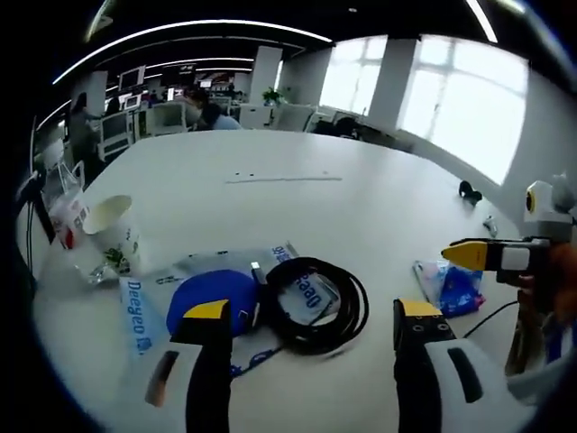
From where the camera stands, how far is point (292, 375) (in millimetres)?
126

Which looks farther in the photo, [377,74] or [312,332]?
[377,74]

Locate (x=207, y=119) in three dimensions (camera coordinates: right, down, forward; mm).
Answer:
(-1170, -1224, 1807)

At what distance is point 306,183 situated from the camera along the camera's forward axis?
1.407 feet

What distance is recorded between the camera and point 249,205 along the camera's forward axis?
0.32 metres

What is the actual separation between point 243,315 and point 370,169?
63.7cm

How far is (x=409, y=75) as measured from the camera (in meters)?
1.87

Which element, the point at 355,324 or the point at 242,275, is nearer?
the point at 355,324

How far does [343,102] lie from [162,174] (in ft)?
12.88

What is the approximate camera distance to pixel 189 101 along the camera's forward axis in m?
1.54

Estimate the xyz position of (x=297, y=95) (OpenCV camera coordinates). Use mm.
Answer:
(-240, -3642, 4585)

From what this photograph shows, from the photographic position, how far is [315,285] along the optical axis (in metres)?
0.19

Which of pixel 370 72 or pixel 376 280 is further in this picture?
pixel 370 72

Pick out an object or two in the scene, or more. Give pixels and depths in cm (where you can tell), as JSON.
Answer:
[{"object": "blue disc", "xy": [207, 286], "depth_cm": 16.7}, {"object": "white bench", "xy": [270, 207], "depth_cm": 32.4}, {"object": "paper cup", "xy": [114, 233]}, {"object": "coiled black cable", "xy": [317, 305]}]

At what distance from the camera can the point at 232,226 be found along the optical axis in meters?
0.27

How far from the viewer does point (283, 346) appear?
0.484 ft

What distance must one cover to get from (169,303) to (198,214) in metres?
0.17

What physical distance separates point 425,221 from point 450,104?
245.9cm
